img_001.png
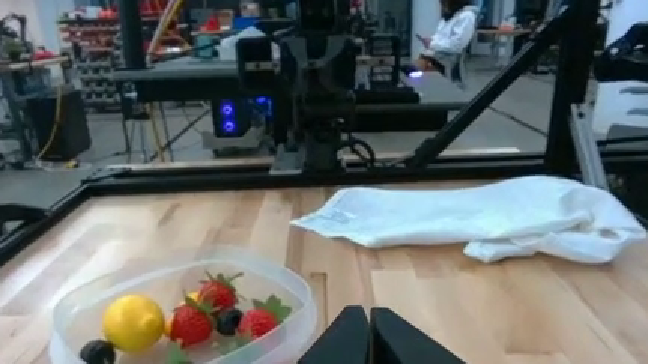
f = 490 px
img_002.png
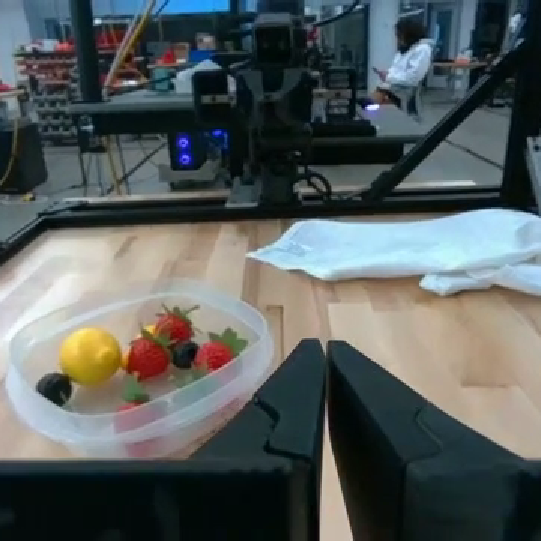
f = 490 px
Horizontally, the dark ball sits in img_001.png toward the left.
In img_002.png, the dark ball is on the left.
